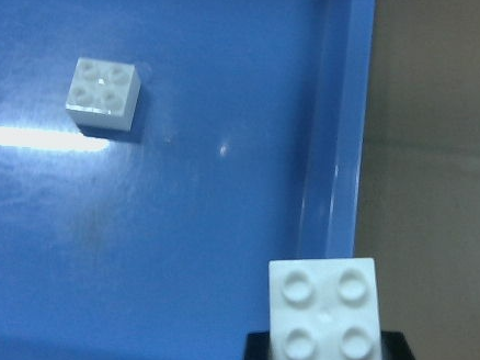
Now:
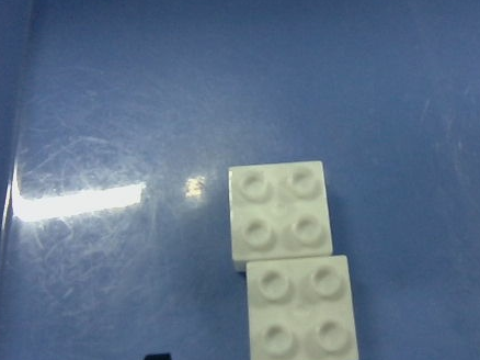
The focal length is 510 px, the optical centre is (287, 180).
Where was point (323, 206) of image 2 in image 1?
[126, 90]
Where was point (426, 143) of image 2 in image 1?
[219, 76]
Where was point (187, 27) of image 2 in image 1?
out of view
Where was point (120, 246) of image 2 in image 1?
[11, 94]
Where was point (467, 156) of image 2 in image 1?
[241, 89]
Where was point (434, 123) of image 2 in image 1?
[229, 65]
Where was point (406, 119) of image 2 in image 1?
[212, 59]
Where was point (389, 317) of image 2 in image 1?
[156, 167]
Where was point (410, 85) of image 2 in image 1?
[223, 39]
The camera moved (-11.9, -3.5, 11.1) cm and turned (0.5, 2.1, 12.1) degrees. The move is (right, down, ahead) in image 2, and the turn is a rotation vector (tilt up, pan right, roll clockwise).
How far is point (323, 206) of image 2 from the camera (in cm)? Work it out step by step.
In image 1: (126, 90)
Lens distortion: small
Corrected for the turn = (126, 90) rotated by (-0.5, -2.1, -12.1) degrees = (90, 132)
Parallax in x = 90 - 323 = -233 px
Pixels from centre = 90 - 287 = -197 px
Depth = (focal length · move right - pixels from centre · move ahead) / parallax = (510 · (-11.9) - (-197) · 11.1) / (-233) = (-6069 - (-2186.7)) / (-233) = -3882.3 / (-233) = 16.7 cm
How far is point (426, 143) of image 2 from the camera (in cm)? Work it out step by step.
In image 1: (219, 76)
Lens distortion: small
Corrected for the turn = (219, 76) rotated by (-0.5, -2.1, -12.1) degrees = (180, 99)
Parallax in x = 180 - 426 = -246 px
Pixels from centre = 180 - 287 = -107 px
Depth = (focal length · move right - pixels from centre · move ahead) / parallax = (510 · (-11.9) - (-107) · 11.1) / (-246) = (-6069 - (-1187.7)) / (-246) = -4881.3 / (-246) = 19.8 cm
